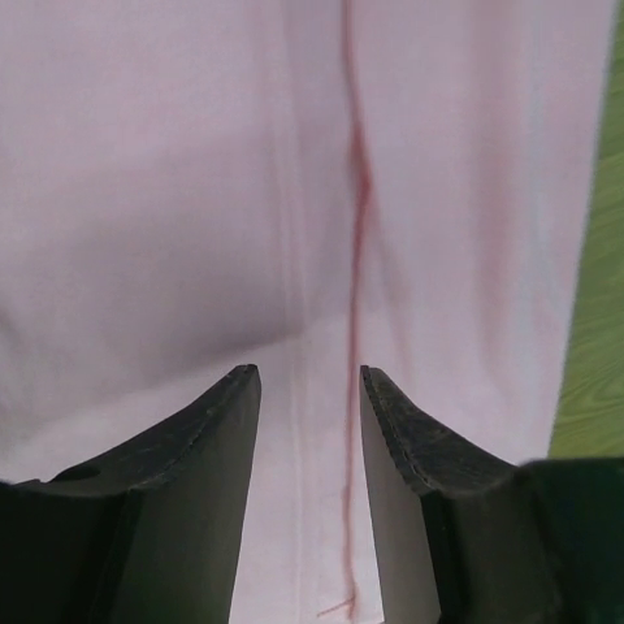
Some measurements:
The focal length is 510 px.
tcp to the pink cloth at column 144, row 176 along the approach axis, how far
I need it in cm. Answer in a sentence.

The forward offset of the pink cloth from the gripper's fingertips along the tool axis is 3.5cm.

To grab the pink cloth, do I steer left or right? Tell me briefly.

Measured against the claw, the pink cloth lies left.

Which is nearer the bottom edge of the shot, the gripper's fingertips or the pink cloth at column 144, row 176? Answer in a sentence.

The gripper's fingertips are nearer the bottom of the shot than the pink cloth at column 144, row 176.

